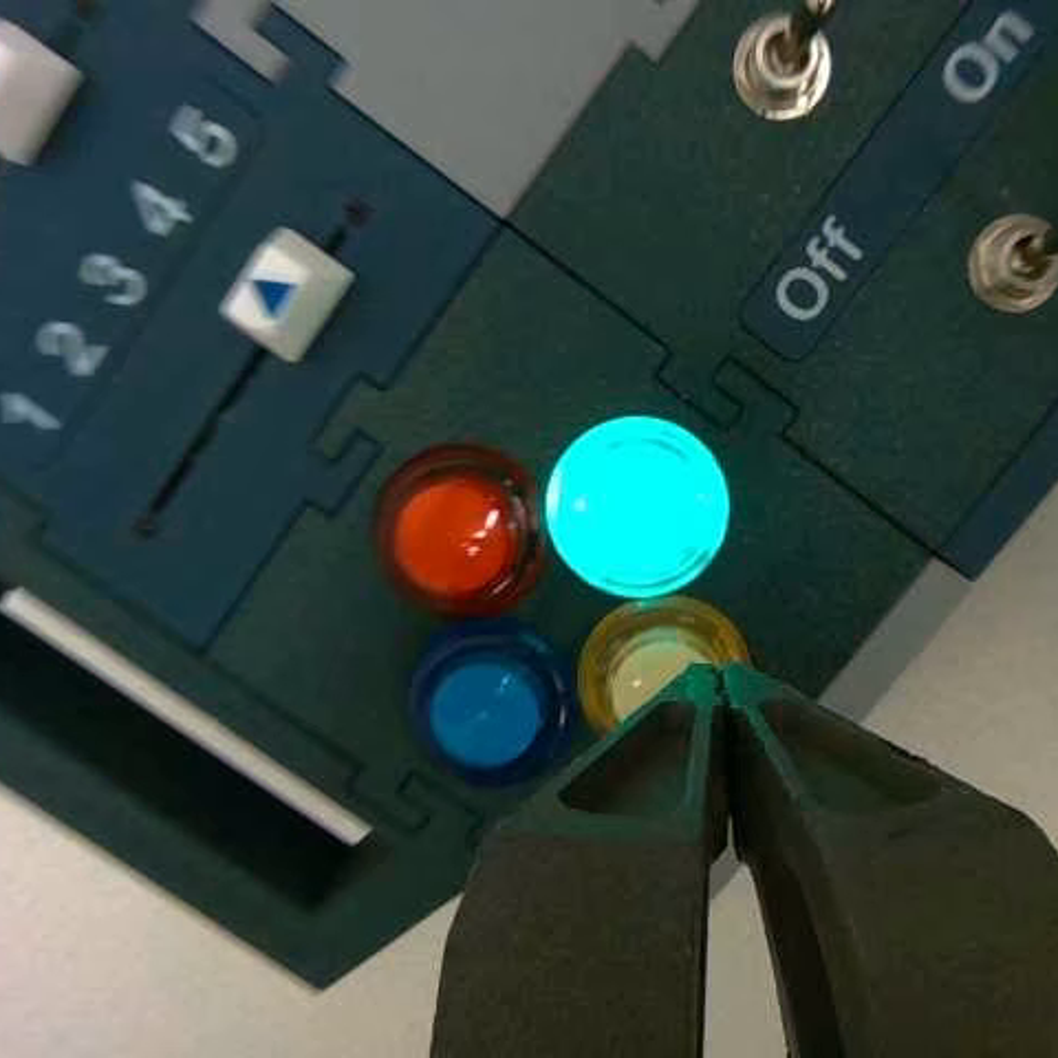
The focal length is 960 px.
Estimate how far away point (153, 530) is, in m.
0.178
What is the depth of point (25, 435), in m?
0.174
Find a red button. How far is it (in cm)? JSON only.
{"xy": [459, 536], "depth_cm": 17.0}
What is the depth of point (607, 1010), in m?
0.064
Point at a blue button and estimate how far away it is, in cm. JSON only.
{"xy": [492, 702], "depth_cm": 17.7}
